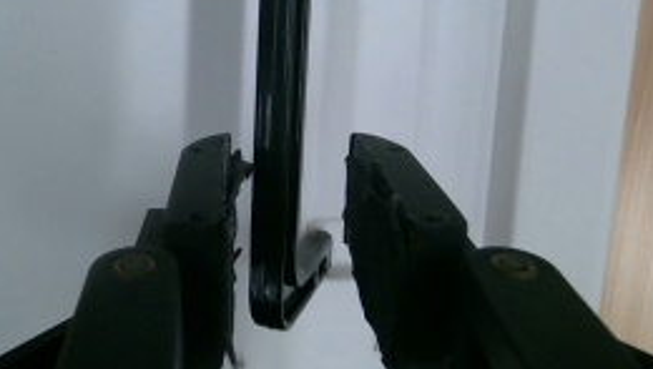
The spot at pixel x=606, y=289 — depth in millimeters?
361 mm
The spot at pixel x=641, y=257 — depth in millimeters?
363 mm
The spot at pixel x=646, y=41 — depth in millimeters?
335 mm
The spot at pixel x=641, y=13 — depth in millimeters?
331 mm
The spot at pixel x=649, y=284 — depth in millimeters?
369 mm
what's the real distance the spot at pixel x=646, y=41 to the spot at pixel x=641, y=257
I need it in millimeters.
129 mm
Can you estimate how far the spot at pixel x=641, y=13 is from the spot at pixel x=649, y=284 in millimeters?
164 mm
